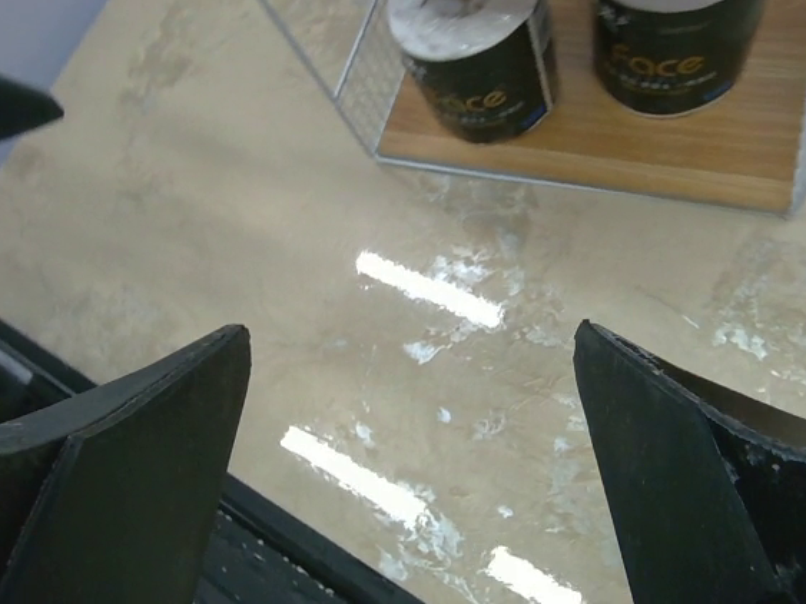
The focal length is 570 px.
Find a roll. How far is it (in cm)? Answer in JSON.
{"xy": [468, 10], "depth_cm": 33.3}
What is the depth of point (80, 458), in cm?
7.5
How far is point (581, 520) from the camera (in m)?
0.333
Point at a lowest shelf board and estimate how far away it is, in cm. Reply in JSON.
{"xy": [729, 153], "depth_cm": 36.4}
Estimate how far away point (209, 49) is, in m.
0.574
